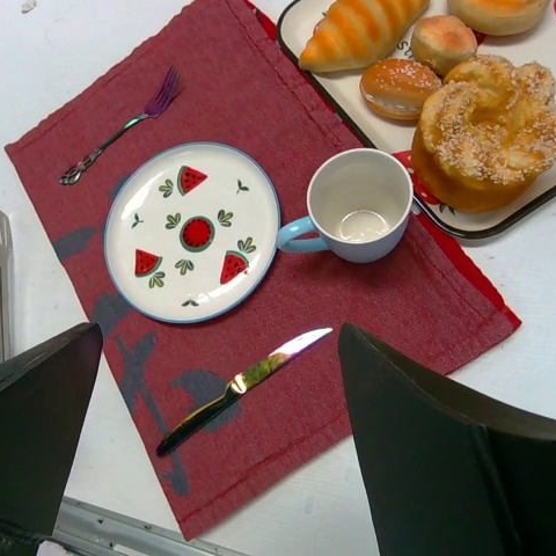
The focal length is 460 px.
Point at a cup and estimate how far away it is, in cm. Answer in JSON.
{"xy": [359, 191], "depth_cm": 41.6}
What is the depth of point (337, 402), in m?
0.427
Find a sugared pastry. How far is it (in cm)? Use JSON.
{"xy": [494, 130], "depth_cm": 39.6}
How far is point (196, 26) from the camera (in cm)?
56.9
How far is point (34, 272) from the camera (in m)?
0.568
